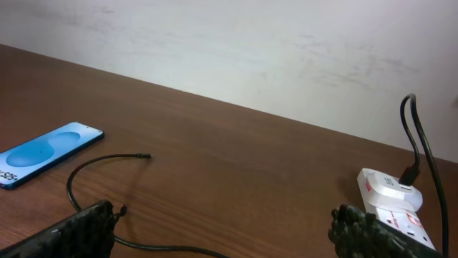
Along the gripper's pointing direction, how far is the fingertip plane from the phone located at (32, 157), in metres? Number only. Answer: 0.21
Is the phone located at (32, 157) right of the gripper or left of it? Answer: left
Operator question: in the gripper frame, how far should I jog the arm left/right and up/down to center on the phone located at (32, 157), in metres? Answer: left: 0.28, down: 0.11
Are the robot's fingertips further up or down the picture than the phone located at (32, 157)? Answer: down
